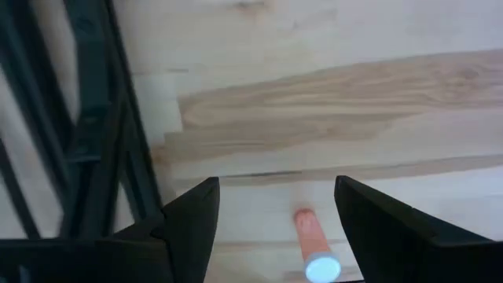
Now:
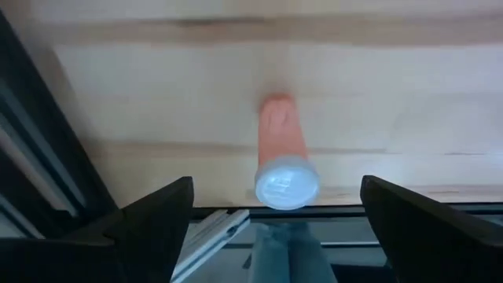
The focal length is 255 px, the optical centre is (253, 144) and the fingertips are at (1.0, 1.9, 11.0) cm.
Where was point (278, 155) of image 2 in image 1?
[315, 251]
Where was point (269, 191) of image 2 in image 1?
[313, 274]
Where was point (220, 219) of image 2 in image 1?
out of view
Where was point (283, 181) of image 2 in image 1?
[320, 267]
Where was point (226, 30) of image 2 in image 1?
[275, 177]
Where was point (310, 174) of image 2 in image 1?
[334, 261]
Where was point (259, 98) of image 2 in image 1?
[293, 211]
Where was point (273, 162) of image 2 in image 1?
[313, 255]
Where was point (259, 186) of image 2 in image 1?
[307, 272]
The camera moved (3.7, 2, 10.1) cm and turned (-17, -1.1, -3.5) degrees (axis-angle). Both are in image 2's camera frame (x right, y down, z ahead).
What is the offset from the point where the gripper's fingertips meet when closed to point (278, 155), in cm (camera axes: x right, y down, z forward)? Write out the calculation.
In image 1: (315, 251)
Lens distortion: small
Corrected for the turn = (315, 251) rotated by (17, 1.1, 3.5) degrees = (311, 173)
Shift in x = 311 - 278 = 33 px
Pixels from centre = 311 - 253 = 58 px
Depth = (focal length × move right - pixels from centre × move ahead) / shift = (255 × 3.7 - 58 × 10.1) / 33 = (943.5 - 585.8) / 33 = 357.7 / 33 = 10.8 cm
Right of the camera = (x - centre x) × depth / focal length = (278 - 253) × 10.8 / 255 = 1.1 cm
Down from the camera = (y - centre y) × depth / focal length = (155 - 144) × 10.8 / 255 = 0.5 cm
Offset = (right, down, depth) - fingertips = (1.1, 0.5, 10.8) - (1.0, 1.9, 11.0) = (0.1, -1.4, -0.2) cm
Between the fingers? maybe
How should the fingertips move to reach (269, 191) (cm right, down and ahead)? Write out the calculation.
In image 1: (313, 274)
Lens distortion: small
Corrected for the turn = (313, 274) rotated by (17, 1.1, 3.5) degrees = (307, 193)
Shift in x = 307 - 269 = 38 px
Pixels from centre = 307 - 253 = 54 px
Depth = (focal length × move right - pixels from centre × move ahead) / shift = (255 × 3.7 - 54 × 10.1) / 38 = (943.5 - 545.4) / 38 = 398.1 / 38 = 10.5 cm
Right of the camera = (x - centre x) × depth / focal length = (269 - 253) × 10.5 / 255 = 0.7 cm
Down from the camera = (y - centre y) × depth / focal length = (191 - 144) × 10.5 / 255 = 1.9 cm
Offset = (right, down, depth) - fingertips = (0.7, 1.9, 10.5) - (1.0, 1.9, 11.0) = (-0.3, 0.0, -0.5) cm
Between the fingers? yes
